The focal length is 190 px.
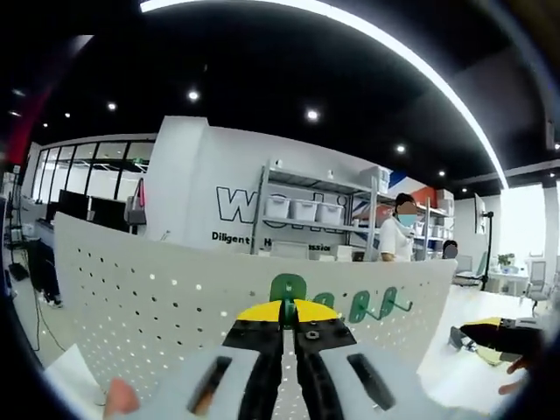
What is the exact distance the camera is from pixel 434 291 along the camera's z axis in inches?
9.08

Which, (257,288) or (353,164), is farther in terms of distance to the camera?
(353,164)

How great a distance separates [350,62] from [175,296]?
2.386 metres

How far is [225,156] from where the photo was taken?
2.536 meters

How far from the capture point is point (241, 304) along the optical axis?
16.1cm

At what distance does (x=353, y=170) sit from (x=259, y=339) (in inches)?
131.03

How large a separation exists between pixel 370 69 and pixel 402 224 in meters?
1.764

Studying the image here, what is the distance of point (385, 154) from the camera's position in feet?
10.019

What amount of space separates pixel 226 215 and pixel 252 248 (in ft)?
1.901

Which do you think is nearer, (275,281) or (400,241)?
(275,281)

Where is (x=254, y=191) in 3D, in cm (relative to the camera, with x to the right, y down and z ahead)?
(-43.2, -33.1, 260.7)

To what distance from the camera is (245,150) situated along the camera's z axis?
261.5cm

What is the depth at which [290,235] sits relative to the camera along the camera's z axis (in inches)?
104.79

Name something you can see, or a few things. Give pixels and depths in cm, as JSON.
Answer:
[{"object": "green hook assembly", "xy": [287, 289], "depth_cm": 12.2}, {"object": "person", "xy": [398, 241], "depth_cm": 135.1}]

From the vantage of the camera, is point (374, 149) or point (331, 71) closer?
point (331, 71)

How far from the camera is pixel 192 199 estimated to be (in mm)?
2383

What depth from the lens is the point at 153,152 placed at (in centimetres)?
201.9

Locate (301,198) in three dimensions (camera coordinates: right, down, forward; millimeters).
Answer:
(254, -243, 2764)
